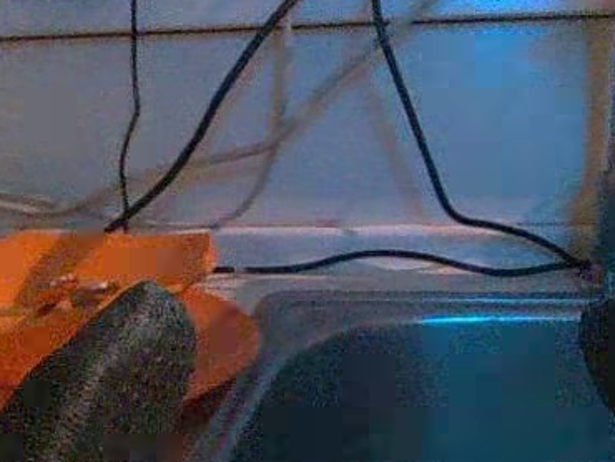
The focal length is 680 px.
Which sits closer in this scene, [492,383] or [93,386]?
[93,386]

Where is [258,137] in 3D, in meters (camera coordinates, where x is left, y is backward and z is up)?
(0.039, -0.553, 0.075)

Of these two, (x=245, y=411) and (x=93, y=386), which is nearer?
(x=93, y=386)

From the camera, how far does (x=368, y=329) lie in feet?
1.530

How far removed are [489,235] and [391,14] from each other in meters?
0.188

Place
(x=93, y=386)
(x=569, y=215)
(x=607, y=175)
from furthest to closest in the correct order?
(x=569, y=215) → (x=607, y=175) → (x=93, y=386)

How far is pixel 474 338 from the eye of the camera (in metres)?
0.470

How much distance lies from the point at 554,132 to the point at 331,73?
6.99 inches

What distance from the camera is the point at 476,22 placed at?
0.499 meters

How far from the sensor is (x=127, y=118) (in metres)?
0.563

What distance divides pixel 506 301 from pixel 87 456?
44.9cm

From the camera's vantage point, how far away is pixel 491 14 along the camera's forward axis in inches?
19.28

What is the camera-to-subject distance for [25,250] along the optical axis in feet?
1.587

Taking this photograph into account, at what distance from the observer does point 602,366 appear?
3.86 inches

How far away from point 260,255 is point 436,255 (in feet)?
0.490

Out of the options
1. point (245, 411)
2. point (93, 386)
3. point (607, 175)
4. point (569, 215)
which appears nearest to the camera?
point (93, 386)

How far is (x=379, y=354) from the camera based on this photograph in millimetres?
467

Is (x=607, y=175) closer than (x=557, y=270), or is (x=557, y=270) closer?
(x=607, y=175)

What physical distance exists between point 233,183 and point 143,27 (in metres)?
0.139

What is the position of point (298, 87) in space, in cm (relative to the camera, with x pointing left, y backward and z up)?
(0.7, -53.4, 11.2)

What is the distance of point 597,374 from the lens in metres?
0.100

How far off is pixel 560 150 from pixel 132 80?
0.344 metres

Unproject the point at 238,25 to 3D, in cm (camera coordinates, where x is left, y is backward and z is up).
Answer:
(5.2, -52.3, 15.5)
